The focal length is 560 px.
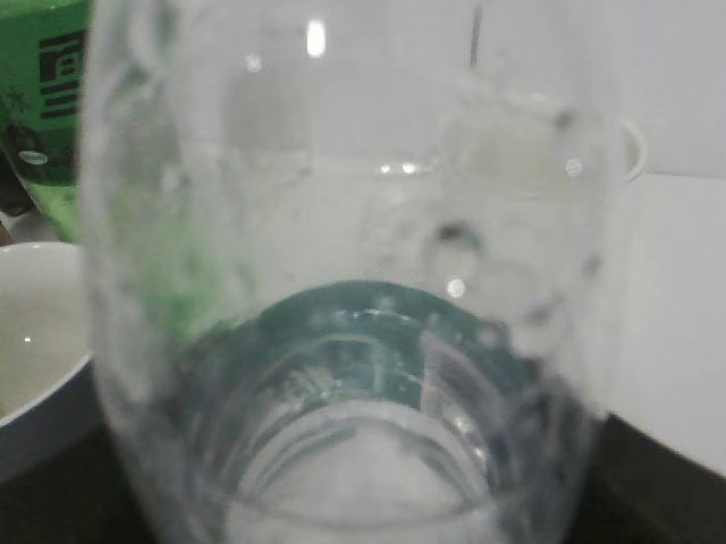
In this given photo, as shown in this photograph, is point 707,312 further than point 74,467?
Yes

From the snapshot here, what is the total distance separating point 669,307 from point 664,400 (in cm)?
5.3

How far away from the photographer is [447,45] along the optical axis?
324 mm

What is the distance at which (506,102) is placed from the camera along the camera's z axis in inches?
13.00

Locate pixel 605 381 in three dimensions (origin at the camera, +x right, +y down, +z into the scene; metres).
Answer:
(0.098, 0.053, 0.230)

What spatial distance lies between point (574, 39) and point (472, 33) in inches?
2.17

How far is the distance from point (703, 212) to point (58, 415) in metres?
0.315

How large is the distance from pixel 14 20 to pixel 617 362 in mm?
248

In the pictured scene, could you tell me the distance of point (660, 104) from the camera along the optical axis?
31.5 centimetres

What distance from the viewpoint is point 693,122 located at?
1.039ft

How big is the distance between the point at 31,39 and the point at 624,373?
24.4cm

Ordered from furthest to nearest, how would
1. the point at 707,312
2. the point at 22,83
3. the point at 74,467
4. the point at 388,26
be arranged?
the point at 388,26
the point at 707,312
the point at 22,83
the point at 74,467

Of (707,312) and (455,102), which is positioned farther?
(455,102)

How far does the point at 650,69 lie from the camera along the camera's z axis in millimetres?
305

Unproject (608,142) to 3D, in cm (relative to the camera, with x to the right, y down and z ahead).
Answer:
(14.2, -6.4, 32.7)

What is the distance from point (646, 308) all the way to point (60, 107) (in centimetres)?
25.0

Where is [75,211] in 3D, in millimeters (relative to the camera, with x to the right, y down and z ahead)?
(-109, -15, 212)

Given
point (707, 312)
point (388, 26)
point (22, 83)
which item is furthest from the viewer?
point (388, 26)

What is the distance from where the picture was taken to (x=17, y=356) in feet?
0.631

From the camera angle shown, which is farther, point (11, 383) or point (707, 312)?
point (707, 312)

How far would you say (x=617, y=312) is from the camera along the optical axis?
0.257 meters

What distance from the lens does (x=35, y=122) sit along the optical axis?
185 millimetres

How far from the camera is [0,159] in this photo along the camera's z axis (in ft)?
0.942
